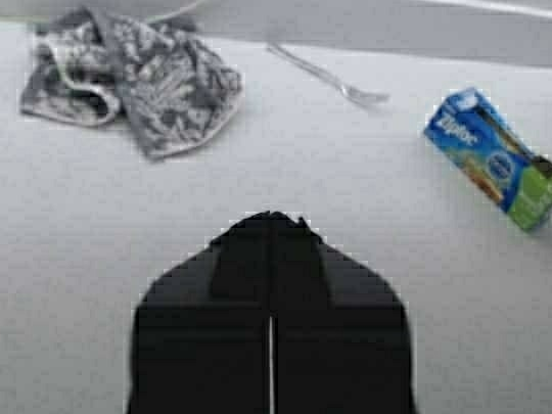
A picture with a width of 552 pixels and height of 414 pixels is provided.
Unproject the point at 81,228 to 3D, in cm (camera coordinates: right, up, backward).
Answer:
(-17.4, -1.9, -60.2)

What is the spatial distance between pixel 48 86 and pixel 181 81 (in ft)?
0.442

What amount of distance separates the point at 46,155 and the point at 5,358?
21.3 centimetres

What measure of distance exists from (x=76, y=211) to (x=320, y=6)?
42.2cm

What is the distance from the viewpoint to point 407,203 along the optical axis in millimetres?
760

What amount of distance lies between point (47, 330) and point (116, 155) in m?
0.205

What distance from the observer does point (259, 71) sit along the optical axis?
0.830 metres

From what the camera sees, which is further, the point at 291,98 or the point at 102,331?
the point at 291,98

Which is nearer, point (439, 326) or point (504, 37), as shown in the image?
point (439, 326)

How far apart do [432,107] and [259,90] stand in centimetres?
24.6

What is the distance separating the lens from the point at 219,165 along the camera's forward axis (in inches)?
27.80

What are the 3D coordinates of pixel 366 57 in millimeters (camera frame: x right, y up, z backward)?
(123, 204, -923)

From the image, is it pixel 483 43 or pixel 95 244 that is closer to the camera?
pixel 95 244

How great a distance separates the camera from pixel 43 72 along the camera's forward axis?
693 millimetres

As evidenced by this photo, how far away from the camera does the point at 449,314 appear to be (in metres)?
0.673

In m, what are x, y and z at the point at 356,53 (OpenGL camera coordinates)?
(0.109, 0.210, -0.924)

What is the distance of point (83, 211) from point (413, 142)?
418 millimetres

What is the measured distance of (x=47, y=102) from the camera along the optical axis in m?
0.678

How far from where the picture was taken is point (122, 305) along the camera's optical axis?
565mm

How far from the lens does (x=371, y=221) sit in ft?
2.374

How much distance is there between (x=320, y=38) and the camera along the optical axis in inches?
35.17
